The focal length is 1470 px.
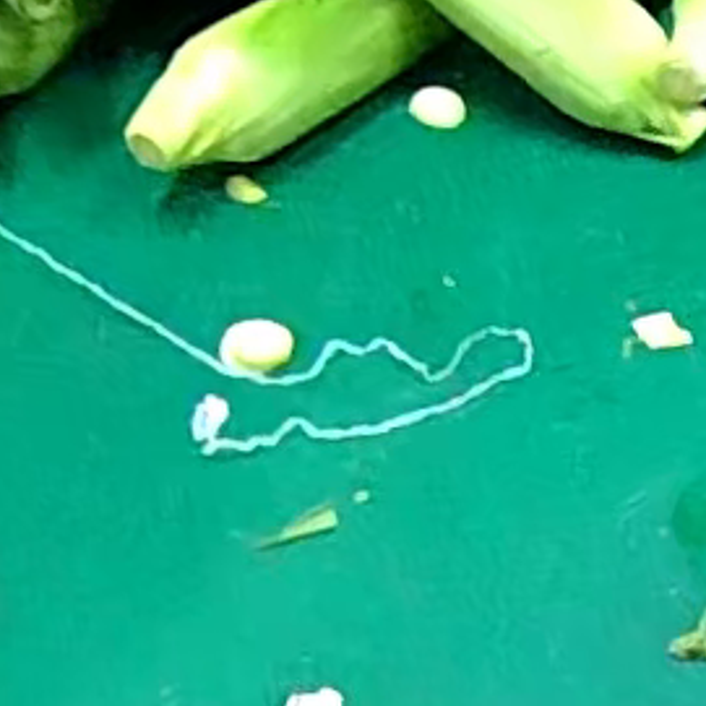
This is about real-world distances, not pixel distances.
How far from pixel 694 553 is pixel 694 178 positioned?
202 millimetres

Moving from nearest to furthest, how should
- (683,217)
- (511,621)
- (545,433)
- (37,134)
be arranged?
1. (511,621)
2. (545,433)
3. (683,217)
4. (37,134)

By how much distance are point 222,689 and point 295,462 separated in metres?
0.10

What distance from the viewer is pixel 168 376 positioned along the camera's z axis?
59.6 cm

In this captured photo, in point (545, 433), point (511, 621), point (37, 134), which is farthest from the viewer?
point (37, 134)

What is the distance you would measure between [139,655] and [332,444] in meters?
0.10

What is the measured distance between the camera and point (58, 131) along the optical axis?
700 mm

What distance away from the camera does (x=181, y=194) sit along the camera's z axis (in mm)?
669

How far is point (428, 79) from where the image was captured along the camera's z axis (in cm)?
69.3

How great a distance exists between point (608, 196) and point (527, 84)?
7.3 centimetres

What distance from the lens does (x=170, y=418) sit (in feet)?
1.91

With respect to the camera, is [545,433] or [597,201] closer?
[545,433]

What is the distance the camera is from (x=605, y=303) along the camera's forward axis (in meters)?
0.59

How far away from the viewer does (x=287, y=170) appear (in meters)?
0.67

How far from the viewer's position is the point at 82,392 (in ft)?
1.95

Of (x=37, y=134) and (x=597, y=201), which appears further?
(x=37, y=134)

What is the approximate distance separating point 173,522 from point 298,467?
0.163 ft

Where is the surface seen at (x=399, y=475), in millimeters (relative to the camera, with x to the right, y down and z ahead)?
(17, 45, 547)

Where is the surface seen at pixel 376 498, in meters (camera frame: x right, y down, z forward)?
(0.009, 0.053, 0.541)

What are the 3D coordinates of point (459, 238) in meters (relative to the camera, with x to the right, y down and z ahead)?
(0.045, -0.049, 0.624)

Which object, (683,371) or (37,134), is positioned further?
(37,134)

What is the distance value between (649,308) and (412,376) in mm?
100

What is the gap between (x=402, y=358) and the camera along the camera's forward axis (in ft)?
1.91
